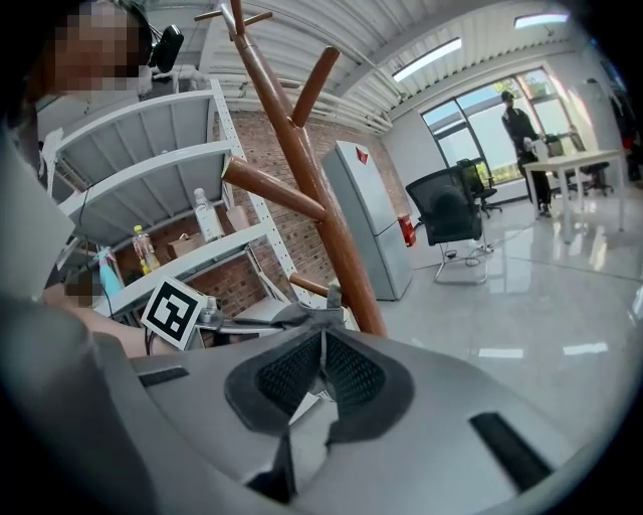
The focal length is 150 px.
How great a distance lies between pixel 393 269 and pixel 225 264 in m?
1.38

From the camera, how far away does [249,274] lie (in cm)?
113.5

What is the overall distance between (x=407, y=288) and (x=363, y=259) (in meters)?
0.58

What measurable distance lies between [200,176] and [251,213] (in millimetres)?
581

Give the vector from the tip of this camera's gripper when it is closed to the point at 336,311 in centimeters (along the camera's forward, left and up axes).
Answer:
(6.2, -2.1, -1.3)

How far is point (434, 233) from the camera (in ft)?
3.81

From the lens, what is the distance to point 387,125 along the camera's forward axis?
2.66m

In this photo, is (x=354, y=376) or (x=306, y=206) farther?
(x=306, y=206)

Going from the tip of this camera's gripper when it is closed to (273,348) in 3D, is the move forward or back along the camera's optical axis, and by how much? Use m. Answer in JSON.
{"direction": "back", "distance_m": 0.034}

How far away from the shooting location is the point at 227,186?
2.666 feet

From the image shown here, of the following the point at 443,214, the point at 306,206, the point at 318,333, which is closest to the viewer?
the point at 318,333

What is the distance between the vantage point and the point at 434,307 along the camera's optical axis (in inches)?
39.73

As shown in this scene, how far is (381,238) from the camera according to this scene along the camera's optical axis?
3.975ft

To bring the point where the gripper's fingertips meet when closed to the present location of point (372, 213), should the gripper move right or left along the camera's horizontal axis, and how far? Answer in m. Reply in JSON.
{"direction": "right", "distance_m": 0.401}

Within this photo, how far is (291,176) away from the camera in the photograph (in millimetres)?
1497

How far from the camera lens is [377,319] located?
0.17 m

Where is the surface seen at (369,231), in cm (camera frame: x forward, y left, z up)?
(122.7, -38.1, 18.6)

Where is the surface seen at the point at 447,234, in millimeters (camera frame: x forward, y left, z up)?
(1065, -1045, 162)

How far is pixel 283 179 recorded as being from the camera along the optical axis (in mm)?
1438

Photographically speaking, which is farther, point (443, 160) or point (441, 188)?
point (443, 160)

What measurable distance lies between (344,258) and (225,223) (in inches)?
48.13

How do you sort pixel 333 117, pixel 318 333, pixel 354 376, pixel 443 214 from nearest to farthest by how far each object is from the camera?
pixel 354 376 < pixel 318 333 < pixel 443 214 < pixel 333 117

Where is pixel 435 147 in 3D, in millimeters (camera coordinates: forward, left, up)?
(2491, -2484, 2370)

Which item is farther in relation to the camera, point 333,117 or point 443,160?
point 443,160

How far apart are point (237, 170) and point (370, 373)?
13.4 centimetres

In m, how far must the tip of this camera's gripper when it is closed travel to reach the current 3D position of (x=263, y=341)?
0.04

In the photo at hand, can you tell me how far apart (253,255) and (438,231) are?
5.049ft
